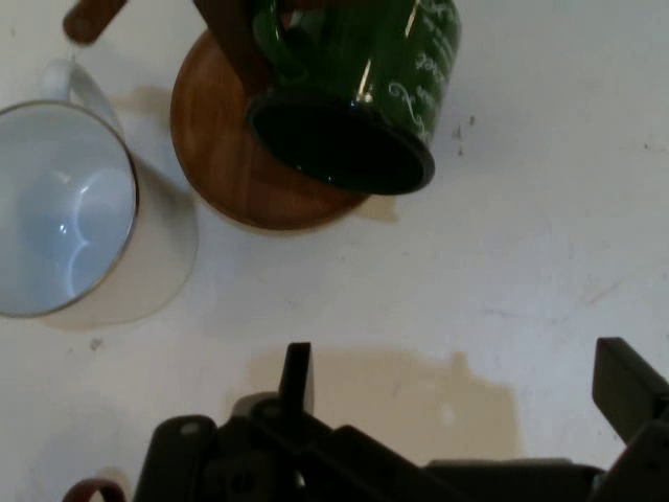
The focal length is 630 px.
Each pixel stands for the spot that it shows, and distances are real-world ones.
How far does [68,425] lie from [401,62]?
294 millimetres

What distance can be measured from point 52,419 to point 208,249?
141 mm

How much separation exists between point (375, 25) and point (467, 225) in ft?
0.49

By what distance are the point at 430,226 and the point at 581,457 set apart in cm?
15.2

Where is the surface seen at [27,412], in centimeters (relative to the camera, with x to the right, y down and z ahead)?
(-19.0, 10.1, 39.6)

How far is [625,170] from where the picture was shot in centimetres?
36.9

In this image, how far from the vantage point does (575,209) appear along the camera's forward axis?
0.37 metres

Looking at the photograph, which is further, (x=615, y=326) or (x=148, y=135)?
(x=148, y=135)

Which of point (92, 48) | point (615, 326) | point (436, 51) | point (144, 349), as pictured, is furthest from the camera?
point (92, 48)

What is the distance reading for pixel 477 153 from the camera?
1.260ft

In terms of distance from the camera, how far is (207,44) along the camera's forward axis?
405 mm

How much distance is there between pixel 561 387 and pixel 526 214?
0.328ft

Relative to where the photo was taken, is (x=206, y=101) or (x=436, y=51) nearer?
(x=436, y=51)

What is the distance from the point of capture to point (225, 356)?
0.39 metres

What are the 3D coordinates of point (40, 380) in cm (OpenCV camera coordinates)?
(-18.4, 8.1, 39.8)

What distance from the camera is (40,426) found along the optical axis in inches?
15.47

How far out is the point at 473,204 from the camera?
0.38m

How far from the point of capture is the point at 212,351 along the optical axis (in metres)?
0.39

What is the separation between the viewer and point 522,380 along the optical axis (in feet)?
1.17

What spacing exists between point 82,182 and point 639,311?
34.3cm

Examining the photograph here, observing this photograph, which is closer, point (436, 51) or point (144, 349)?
point (436, 51)

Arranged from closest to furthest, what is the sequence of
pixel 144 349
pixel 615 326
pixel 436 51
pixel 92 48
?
pixel 436 51 < pixel 615 326 < pixel 144 349 < pixel 92 48

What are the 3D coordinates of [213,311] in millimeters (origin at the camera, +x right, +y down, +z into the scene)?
(-75, 38, 391)
